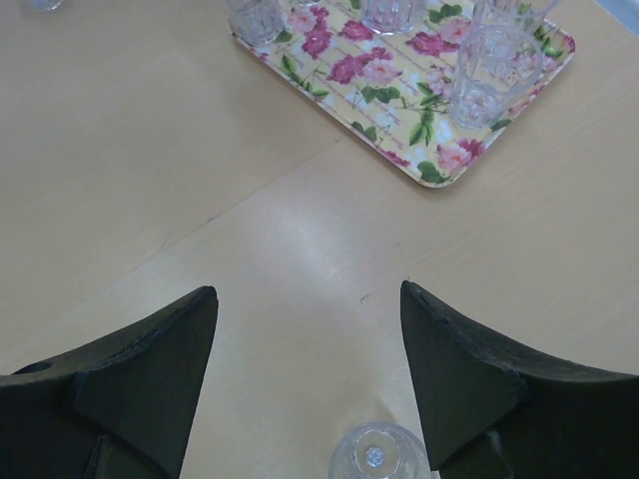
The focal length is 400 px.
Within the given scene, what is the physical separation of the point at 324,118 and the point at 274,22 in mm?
128

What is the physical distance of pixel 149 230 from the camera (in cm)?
36.9

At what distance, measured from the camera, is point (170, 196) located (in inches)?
14.83

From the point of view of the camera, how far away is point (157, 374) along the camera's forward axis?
95 mm

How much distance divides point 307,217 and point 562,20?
32.8 centimetres

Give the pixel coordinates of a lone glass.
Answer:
(377, 454)

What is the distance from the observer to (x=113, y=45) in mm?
437

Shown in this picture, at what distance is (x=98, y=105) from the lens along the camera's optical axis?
16.35 inches

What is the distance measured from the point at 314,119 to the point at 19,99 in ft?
1.074

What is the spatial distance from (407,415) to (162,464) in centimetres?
24.6

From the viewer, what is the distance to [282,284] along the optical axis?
34.3cm

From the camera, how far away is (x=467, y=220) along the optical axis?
0.345m

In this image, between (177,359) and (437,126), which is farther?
(437,126)

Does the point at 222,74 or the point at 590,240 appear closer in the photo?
the point at 590,240

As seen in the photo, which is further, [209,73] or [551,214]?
[209,73]

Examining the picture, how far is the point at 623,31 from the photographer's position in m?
0.385

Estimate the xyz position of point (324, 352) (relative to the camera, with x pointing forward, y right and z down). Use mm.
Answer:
(324, 3, 91)

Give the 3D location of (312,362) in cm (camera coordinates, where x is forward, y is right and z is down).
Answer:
(32.3, -0.8, 9.9)
